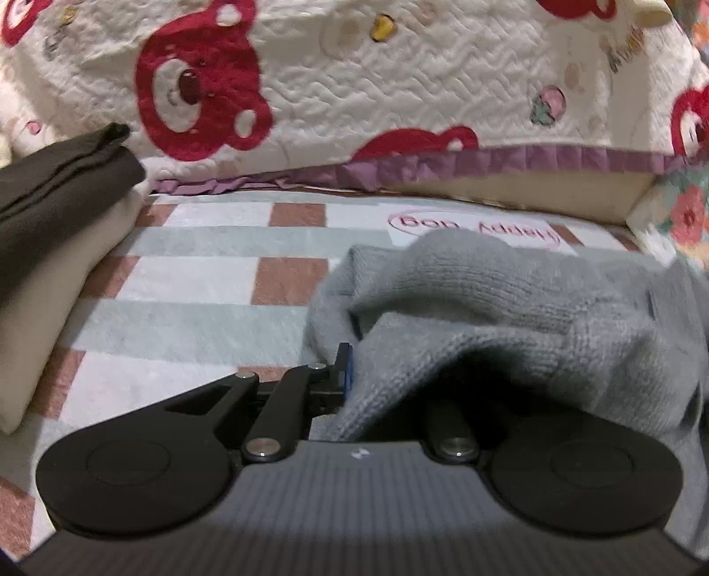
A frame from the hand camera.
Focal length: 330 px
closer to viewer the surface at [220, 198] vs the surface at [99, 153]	The surface at [99, 153]
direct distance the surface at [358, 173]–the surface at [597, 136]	428 mm
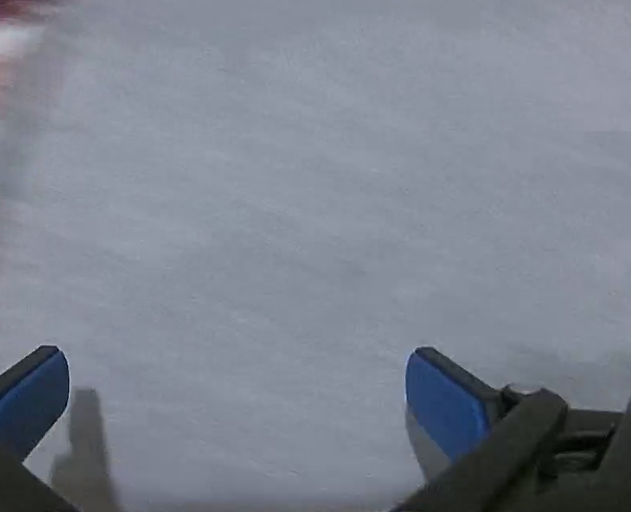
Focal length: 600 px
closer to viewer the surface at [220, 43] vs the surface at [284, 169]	The surface at [284, 169]
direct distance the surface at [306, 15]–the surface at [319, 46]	28 mm
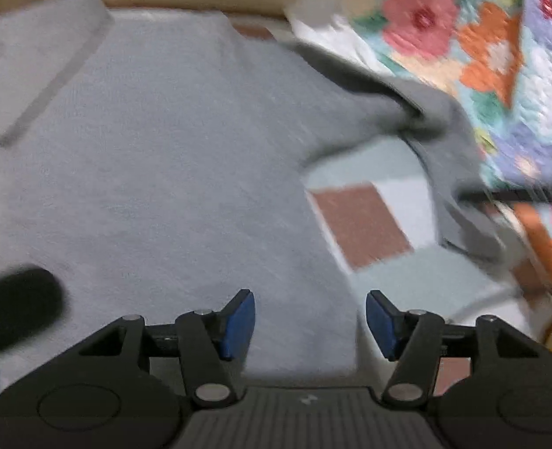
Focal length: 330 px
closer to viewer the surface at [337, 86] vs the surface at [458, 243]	The surface at [458, 243]
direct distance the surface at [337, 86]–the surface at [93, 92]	242 mm
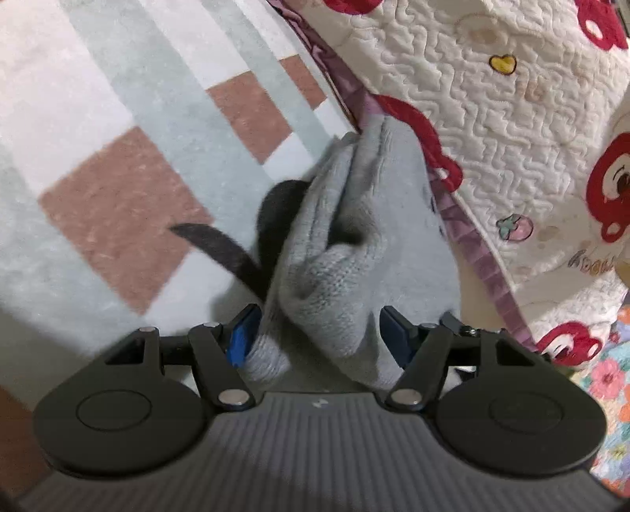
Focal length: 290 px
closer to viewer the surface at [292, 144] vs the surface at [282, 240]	The surface at [282, 240]
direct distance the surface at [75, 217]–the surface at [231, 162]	104 mm
